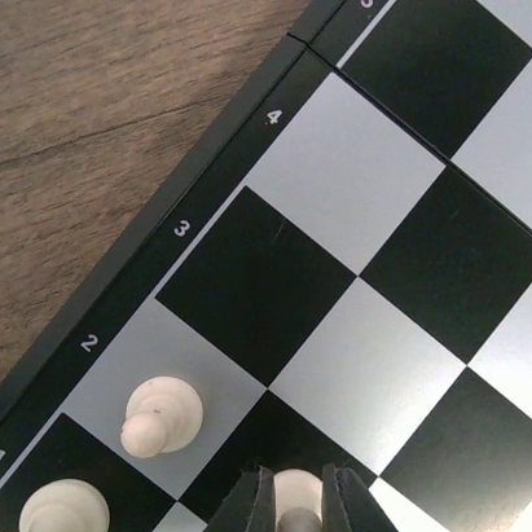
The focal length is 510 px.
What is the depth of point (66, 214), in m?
0.124
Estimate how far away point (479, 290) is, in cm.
11.3
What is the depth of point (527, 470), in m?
0.114
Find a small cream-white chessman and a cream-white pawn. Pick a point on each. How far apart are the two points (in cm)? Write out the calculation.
Small cream-white chessman: pixel (298, 491), depth ≈ 11.0 cm
Cream-white pawn: pixel (163, 417), depth ≈ 9.3 cm
Offset across the image ≈ 3.2 cm
Depth offset = 11.0 − 9.3 = 1.7 cm
Distance = √(offset across the image² + depth offset²) = √(3.2² + 1.7²) = 3.6 cm
